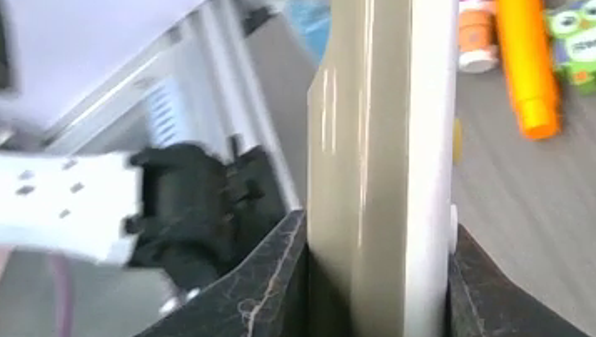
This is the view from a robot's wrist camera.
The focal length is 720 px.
**Question:** Can you tell how far the surface at (102, 204) is from the camera? Answer in a sentence.
**Answer:** That's 0.471 meters.

**Question:** Camera distance of the surface at (478, 57)? Answer in a sentence.
**Answer:** The depth is 0.519 meters.

**Question:** Estimate how far from the lens the surface at (142, 201) is. Tell me briefly.
**Answer:** Somewhere near 0.481 meters.

**Question:** How far back from the lens is the surface at (177, 312)? Tell me briefly.
**Answer:** Roughly 0.095 meters.

**Question:** What's the spatial distance between the surface at (94, 177) and the surface at (97, 201)? Tell me briefly.
**Answer:** 0.017 meters

**Question:** Is the surface at (97, 201) located more distant from the camera compared to the surface at (446, 7)?
**Answer:** yes

**Question:** If you measured straight from the surface at (478, 57) to the surface at (446, 7) with a ruler, what would you get? Tell me briefly.
**Answer:** Just about 0.444 meters.

